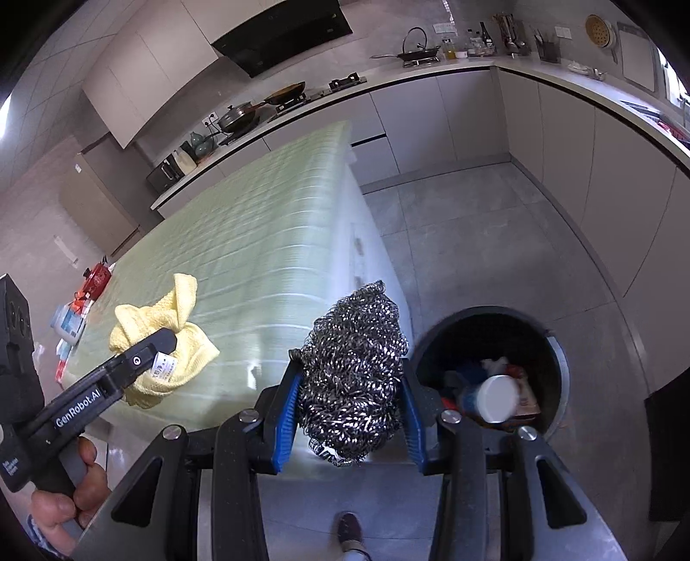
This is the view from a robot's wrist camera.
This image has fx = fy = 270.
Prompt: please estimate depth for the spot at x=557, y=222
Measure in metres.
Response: 1.094 m

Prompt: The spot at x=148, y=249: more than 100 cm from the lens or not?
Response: No

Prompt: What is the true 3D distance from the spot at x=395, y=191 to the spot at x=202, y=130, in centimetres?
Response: 179.4 cm

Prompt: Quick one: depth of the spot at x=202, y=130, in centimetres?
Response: 174.5 cm

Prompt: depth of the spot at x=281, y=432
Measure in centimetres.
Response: 7.2 cm

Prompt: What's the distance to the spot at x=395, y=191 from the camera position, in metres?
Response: 1.769 m

